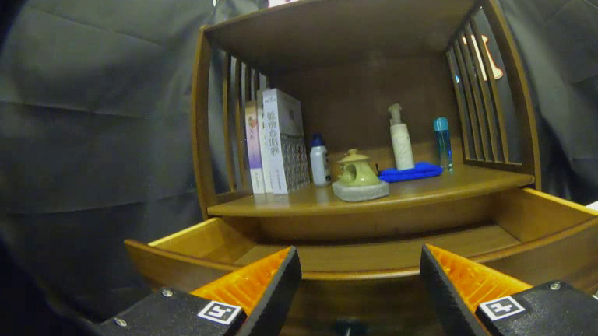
<question>Measured from the camera, is pixel (165, 180) farther than the white pump bottle at (401, 138)?</question>
<answer>yes</answer>
<question>Range to the blue cloth at (409, 172)?</question>
<answer>It's about 48.5 centimeters away.</answer>
<question>Please determine how far apart the small white bottle at (318, 160) and the blue bottle at (443, 142) are.</question>
<answer>About 29.6 centimeters, straight-line.</answer>
<question>Estimate depth: pixel (402, 162).</question>
<answer>I'd estimate 55.7 centimeters.</answer>
<question>Give the 3D distance separating the blue cloth at (409, 172) and the white pump bottle at (401, 138).</question>
<answer>Around 11.7 centimeters.</answer>
<question>How far is pixel (195, 135) from pixel (402, 162)?</question>
<answer>The distance is about 44.6 centimeters.</answer>
<question>Work out how far pixel (195, 135) is from the camera's viewpoint.</question>
<answer>It's about 40.8 centimeters away.</answer>
<question>Of the two, pixel (444, 167) and pixel (322, 70), which one is farther back?</question>
<answer>That would be pixel (322, 70).</answer>
